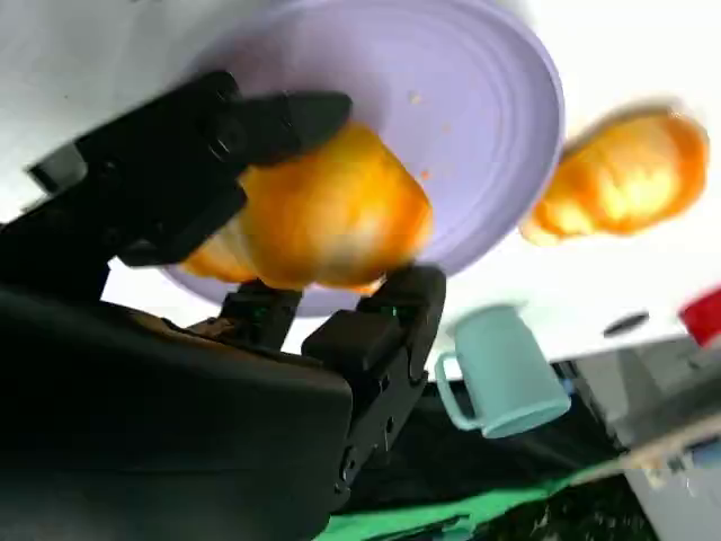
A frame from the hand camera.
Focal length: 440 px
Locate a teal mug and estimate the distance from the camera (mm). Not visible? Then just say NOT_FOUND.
501,378, 363 millimeters
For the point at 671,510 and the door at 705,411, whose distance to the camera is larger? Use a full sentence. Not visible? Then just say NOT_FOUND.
NOT_FOUND
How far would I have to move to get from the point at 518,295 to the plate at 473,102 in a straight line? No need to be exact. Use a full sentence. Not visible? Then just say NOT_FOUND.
The point at 518,295 and the plate at 473,102 sit about 235 millimeters from each other.
